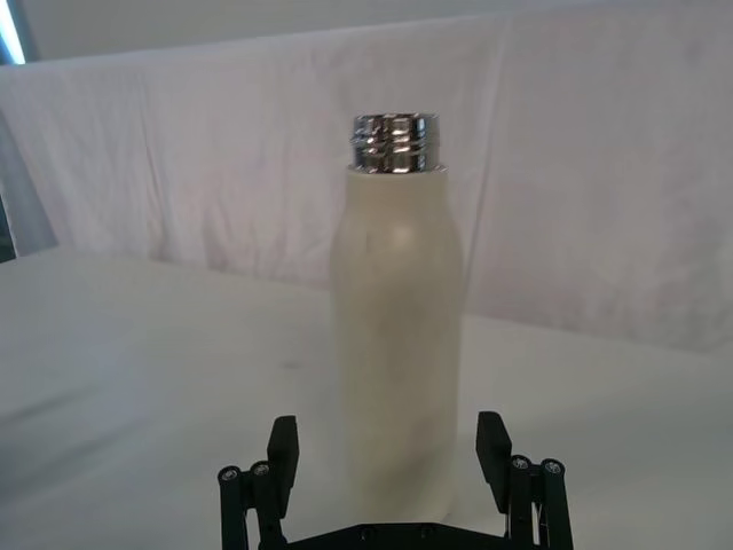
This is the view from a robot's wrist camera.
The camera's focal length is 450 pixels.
**Question:** At what distance from the camera does the spot at pixel <57, 309> appear?
**Answer:** 57.5 centimeters

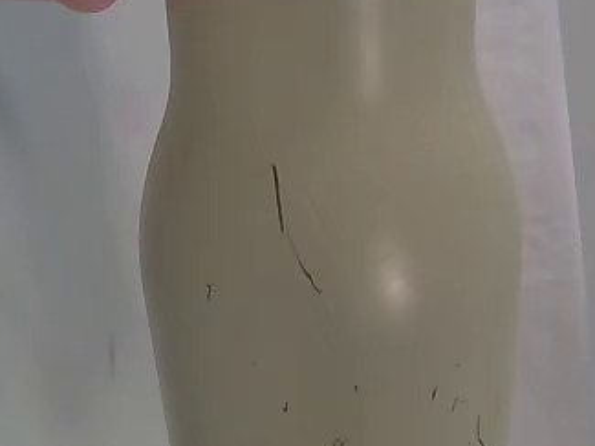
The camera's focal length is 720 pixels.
**Question:** At what distance from the camera does the spot at pixel <140, 340> appear?
**Answer:** 41.0 centimeters

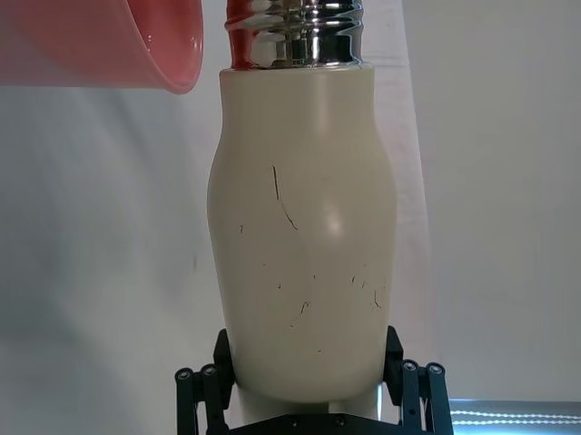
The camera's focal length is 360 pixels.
**Question:** At what distance from the camera does the spot at pixel <379, 164> appear?
**Answer:** 11.4 centimeters

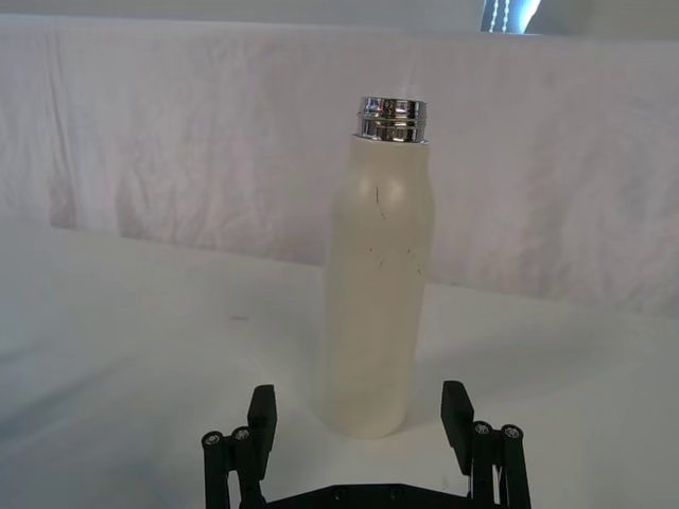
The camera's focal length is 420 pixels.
**Question:** At what distance from the camera does the spot at pixel <297, 329> appear?
**Answer:** 43.1 centimeters

